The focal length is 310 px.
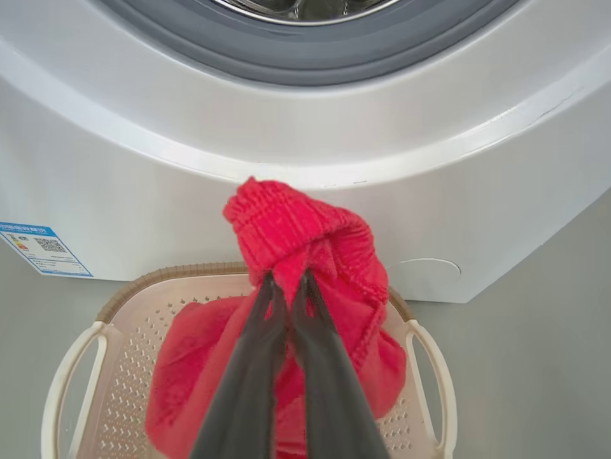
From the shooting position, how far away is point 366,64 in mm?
184

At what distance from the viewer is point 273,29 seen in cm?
18.4

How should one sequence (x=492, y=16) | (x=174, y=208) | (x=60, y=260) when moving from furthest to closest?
(x=60, y=260)
(x=174, y=208)
(x=492, y=16)

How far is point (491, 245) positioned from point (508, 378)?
0.622 ft

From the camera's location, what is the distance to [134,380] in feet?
0.935

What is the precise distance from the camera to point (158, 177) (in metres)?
0.230

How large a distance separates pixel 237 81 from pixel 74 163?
0.133 m

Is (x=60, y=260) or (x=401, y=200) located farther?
(x=60, y=260)

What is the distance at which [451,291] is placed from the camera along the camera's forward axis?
410mm

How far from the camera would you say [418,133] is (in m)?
0.223

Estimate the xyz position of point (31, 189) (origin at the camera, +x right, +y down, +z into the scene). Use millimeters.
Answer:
(-217, -31, 235)

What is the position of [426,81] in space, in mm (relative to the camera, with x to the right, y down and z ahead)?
(77, -94, 194)

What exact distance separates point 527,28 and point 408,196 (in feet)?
0.425

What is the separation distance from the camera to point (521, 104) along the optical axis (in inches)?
7.92

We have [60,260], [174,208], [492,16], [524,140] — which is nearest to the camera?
[492,16]

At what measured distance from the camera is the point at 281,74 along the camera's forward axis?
18.8 cm

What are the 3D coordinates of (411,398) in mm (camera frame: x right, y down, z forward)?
(91, 145, 268)

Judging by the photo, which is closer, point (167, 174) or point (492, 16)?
point (492, 16)

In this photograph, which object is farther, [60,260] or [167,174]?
[60,260]

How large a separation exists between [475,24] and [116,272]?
396mm

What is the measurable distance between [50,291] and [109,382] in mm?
201

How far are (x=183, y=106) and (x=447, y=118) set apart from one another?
18.0 centimetres

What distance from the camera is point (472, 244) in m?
0.319
